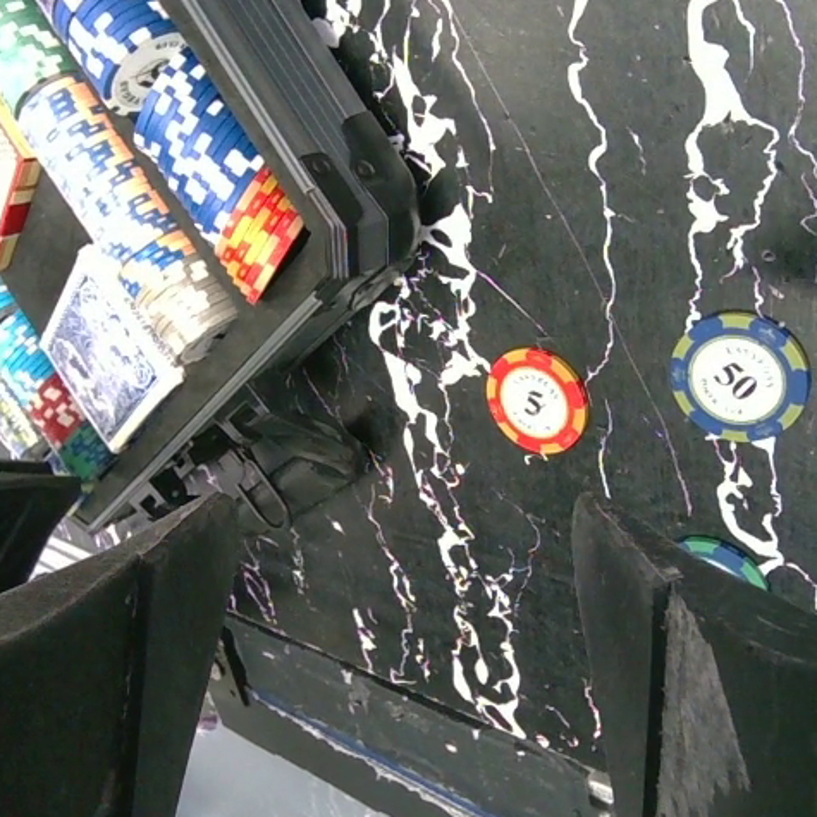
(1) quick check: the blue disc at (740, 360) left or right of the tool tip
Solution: Right
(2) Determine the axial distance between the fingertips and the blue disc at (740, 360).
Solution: 3 in
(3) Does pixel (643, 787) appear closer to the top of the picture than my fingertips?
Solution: No
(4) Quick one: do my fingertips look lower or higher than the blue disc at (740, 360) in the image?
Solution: Lower
